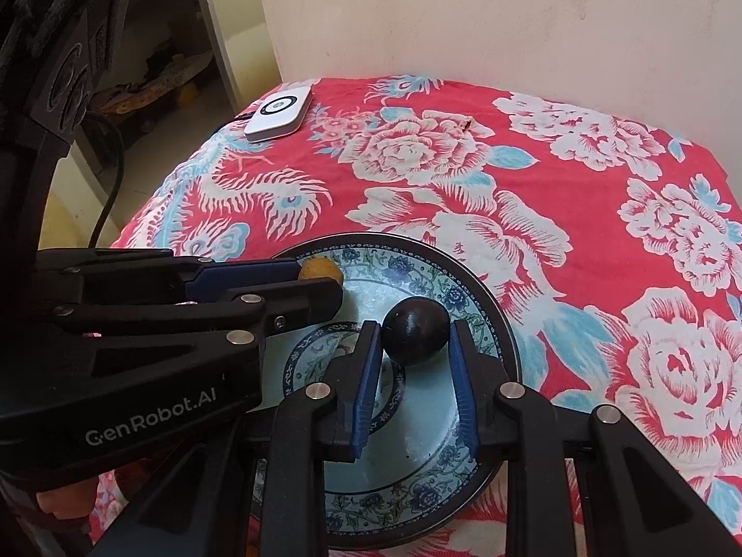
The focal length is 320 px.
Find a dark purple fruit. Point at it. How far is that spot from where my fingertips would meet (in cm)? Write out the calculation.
Where the fingertips would meet: at (420, 336), depth: about 12.9 cm
Dark purple fruit: at (417, 326), depth: about 11.3 cm
Forward = object depth - fingertip depth = 11.3 - 12.9 = -1.6 cm
Right of the fingertips: about -0.1 cm
Down from the fingertips: about -0.9 cm
Straight-line distance = sqrt(forward^2 + right^2 + down^2) = sqrt((-1.6)^2 + (-0.1)^2 + (-0.9)^2) = 1.8 cm
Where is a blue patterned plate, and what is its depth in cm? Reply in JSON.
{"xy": [415, 472], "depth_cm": 10.2}
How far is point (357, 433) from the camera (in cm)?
6.9
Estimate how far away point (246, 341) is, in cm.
6.6
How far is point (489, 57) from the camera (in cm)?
28.2
